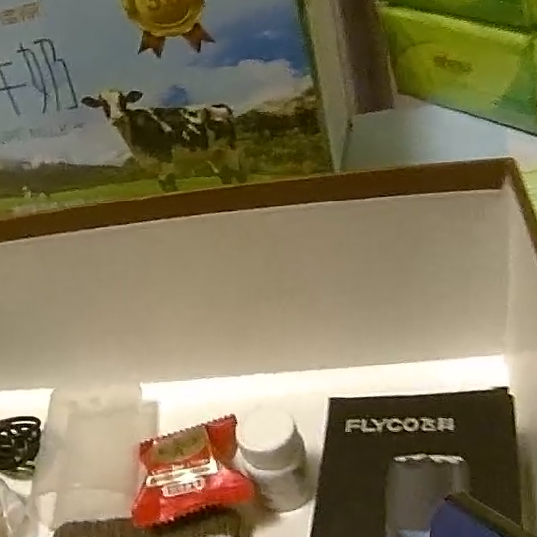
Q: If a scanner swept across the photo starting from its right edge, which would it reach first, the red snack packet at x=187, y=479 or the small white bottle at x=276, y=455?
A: the small white bottle
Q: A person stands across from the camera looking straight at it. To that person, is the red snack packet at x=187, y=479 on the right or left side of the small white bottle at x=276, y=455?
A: right
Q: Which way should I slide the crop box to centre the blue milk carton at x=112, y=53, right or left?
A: left
